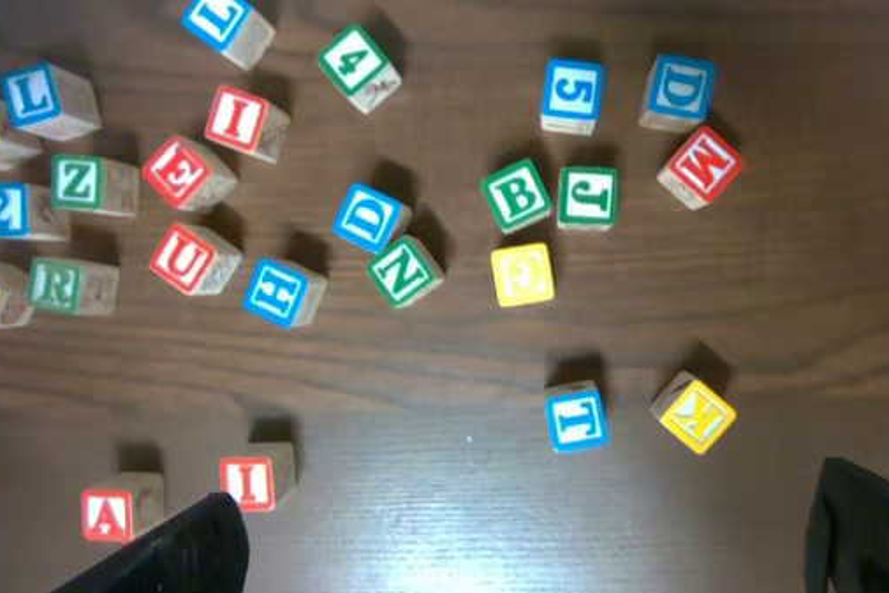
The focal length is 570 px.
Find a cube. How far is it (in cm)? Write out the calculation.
Position in the image: (358, 67)
Edges: (339, 86), (381, 49)
Size in pixels = √((381 − 339)² + (86 − 49)²) = 56 px
Physical size ≈ 3.0 cm
Distance from the camera = focal length × physical size ÷ size in pixels = 570 × 3.0 ÷ 56 = 30.5 cm
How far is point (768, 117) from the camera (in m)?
0.325
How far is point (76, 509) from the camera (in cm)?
36.0
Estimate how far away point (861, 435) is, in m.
0.332
